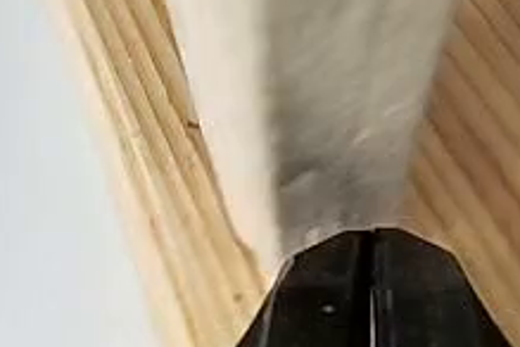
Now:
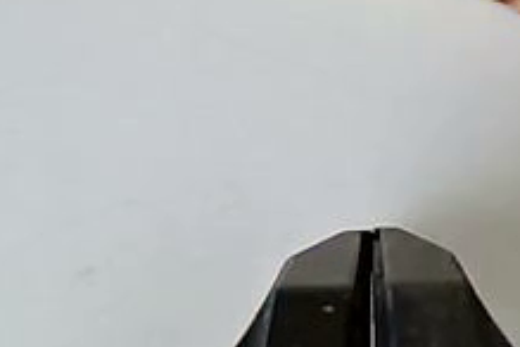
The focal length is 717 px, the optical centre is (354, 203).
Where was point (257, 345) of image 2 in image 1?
on the gripper
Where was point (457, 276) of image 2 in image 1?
on the gripper
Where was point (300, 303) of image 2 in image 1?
on the gripper
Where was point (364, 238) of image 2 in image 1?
on the gripper
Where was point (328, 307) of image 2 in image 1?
on the gripper
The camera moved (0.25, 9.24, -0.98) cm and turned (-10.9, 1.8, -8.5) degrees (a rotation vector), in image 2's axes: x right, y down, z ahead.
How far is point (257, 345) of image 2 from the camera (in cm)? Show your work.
In image 1: it moves with the camera, so can't triangulate
Depth ≈ 7.3 cm
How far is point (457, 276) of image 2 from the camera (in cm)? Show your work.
In image 1: it moves with the camera, so can't triangulate
Depth ≈ 7.8 cm
